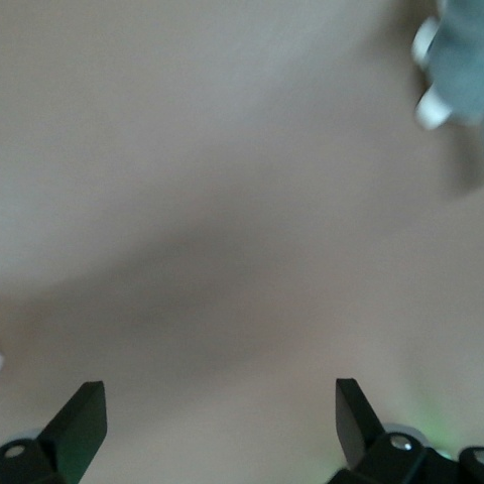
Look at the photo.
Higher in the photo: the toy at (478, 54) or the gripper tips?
the toy at (478, 54)

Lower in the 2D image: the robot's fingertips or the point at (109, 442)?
the point at (109, 442)

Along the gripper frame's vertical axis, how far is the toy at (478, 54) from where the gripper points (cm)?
up 21.7 cm

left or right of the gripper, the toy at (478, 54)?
right

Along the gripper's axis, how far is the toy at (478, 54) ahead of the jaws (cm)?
around 23.5 cm

